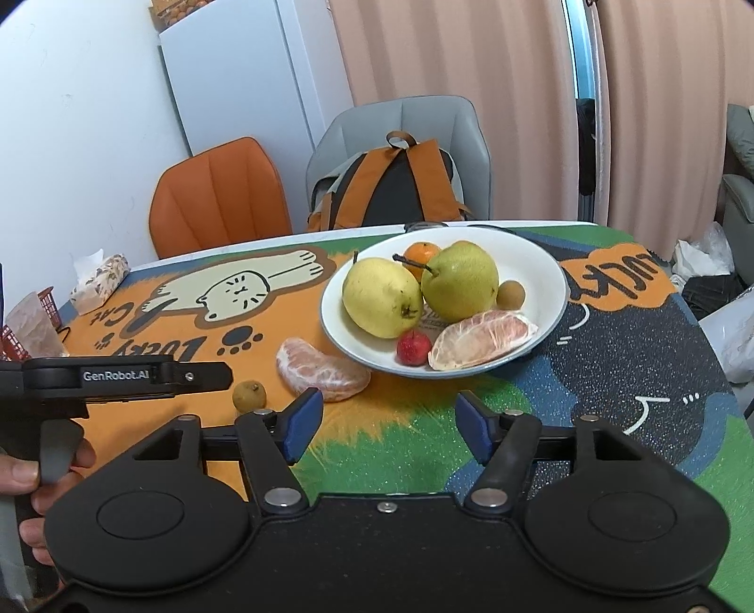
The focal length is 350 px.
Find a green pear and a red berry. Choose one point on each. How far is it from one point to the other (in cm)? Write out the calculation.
Green pear: at (459, 279), depth: about 24.0 cm
Red berry: at (414, 345), depth: about 25.2 cm
Offset across the image: about 5.6 cm
Depth offset = 25.2 - 24.0 = 1.2 cm
Total distance = sqrt(offset across the image^2 + depth offset^2) = sqrt(5.6^2 + 1.2^2) = 5.7 cm
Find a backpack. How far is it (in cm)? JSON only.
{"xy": [394, 184], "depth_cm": 70.0}
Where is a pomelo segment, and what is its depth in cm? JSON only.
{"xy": [488, 335], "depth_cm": 23.6}
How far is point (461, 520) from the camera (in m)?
0.051
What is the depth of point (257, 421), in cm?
8.8
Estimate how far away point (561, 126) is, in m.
1.185
